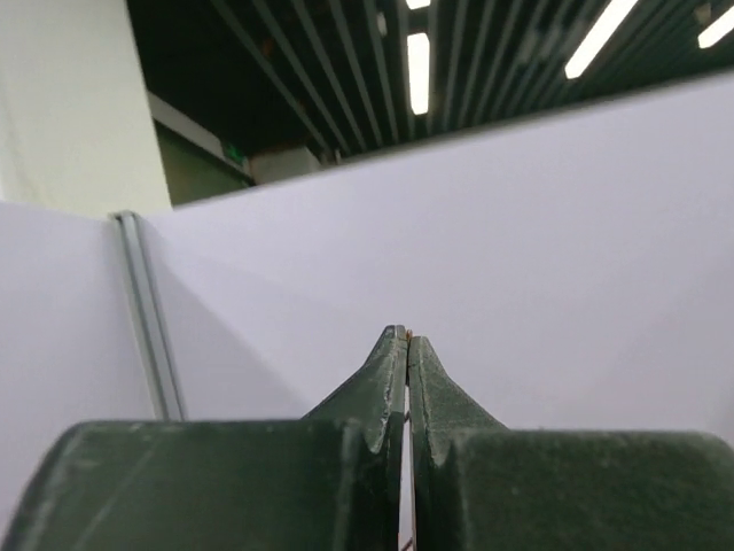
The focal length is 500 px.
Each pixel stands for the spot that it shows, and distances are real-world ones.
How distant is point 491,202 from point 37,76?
0.945m

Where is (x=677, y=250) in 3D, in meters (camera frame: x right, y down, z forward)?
(0.424, -0.034, 0.638)

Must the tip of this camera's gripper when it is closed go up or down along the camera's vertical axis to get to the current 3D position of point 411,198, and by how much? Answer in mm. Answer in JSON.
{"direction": "up", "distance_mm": 125}

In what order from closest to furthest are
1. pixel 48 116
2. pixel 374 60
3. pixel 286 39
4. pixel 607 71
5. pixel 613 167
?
pixel 613 167 < pixel 48 116 < pixel 286 39 < pixel 374 60 < pixel 607 71

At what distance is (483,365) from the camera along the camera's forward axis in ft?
2.222

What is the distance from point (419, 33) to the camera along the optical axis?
293.4 centimetres

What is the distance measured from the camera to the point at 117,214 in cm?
69.2

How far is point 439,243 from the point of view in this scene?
0.674m

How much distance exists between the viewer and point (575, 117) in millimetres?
642

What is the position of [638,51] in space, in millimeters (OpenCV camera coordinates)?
(2187, -1810, 3796)

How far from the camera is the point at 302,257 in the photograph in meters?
0.698

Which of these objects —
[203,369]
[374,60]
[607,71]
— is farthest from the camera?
[607,71]

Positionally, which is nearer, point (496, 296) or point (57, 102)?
point (496, 296)

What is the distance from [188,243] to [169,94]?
2397mm

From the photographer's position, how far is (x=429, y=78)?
345.5 centimetres

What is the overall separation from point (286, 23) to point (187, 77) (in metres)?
0.608

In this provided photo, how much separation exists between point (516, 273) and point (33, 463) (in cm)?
58.3

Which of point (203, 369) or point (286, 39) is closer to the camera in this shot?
point (203, 369)

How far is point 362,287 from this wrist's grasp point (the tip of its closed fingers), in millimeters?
542

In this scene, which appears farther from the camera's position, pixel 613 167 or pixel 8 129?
pixel 8 129

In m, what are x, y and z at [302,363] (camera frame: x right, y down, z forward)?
(-0.089, 0.123, 0.706)

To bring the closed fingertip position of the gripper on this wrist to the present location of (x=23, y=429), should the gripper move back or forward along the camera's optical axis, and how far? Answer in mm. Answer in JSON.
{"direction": "forward", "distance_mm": 354}

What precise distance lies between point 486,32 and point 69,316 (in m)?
3.139

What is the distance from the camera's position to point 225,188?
3.265m

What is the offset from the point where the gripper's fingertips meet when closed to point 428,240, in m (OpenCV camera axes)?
(0.073, -0.068, 0.527)

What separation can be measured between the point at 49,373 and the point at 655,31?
4.364 m

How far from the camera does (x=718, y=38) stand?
3574mm
